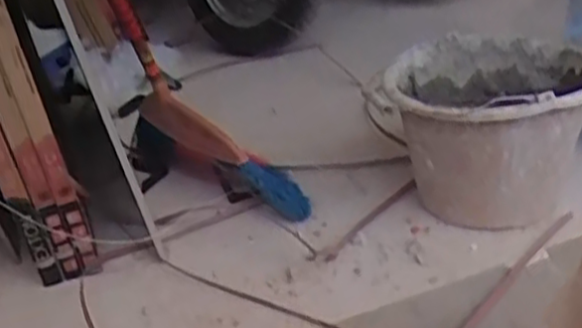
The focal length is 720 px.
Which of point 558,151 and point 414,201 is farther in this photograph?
point 414,201

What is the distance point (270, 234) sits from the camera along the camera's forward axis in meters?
1.02

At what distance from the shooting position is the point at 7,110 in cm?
84.1

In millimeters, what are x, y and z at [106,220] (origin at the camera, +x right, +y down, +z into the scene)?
(-259, 79, 1017)

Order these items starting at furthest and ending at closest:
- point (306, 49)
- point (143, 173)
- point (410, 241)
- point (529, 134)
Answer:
point (306, 49)
point (143, 173)
point (410, 241)
point (529, 134)

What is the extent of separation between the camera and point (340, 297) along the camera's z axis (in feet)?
2.90

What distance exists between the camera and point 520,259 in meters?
0.91

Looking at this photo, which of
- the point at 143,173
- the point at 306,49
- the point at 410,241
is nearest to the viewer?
the point at 410,241

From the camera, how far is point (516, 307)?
2.766ft

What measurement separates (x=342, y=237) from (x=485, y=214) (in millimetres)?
195

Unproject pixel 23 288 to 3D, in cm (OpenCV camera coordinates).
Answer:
(-35.8, 16.7, 96.9)

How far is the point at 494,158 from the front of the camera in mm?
909

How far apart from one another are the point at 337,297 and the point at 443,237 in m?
0.18

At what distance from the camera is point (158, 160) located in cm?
122.7

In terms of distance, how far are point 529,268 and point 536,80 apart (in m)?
0.33

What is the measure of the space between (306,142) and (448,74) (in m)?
0.52

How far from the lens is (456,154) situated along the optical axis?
928 millimetres

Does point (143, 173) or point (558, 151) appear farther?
point (143, 173)

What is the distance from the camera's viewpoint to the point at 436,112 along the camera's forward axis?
2.886ft

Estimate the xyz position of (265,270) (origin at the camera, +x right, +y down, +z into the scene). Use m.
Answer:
(-0.033, 0.139, 0.939)

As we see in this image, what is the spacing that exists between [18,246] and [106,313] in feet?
0.64

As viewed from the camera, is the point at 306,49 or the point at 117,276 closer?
the point at 117,276

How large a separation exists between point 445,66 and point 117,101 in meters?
0.74
